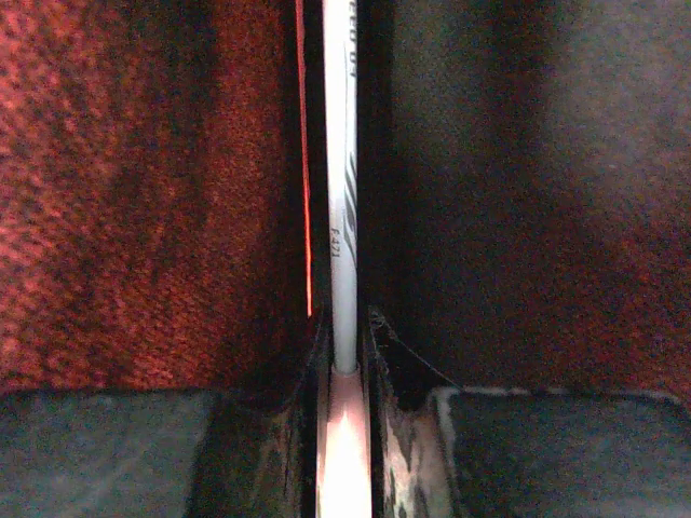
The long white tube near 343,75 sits 0.080 metres from the gripper's fingertips.
